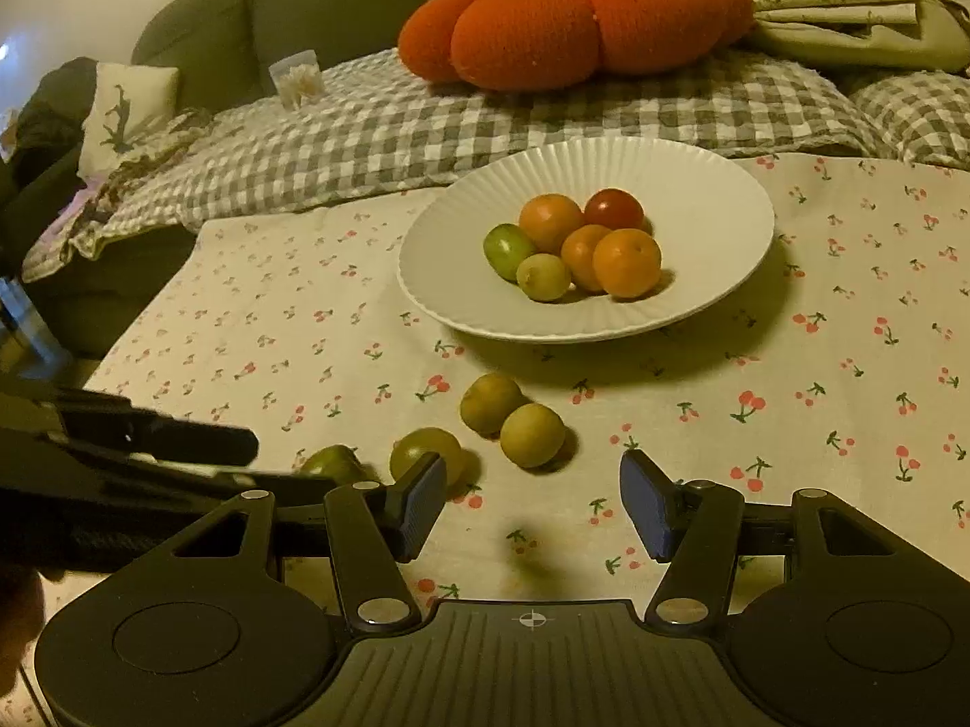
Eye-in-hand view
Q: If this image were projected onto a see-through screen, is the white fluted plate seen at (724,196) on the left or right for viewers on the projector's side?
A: Right
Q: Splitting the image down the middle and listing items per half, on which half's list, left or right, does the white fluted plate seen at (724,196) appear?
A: Right
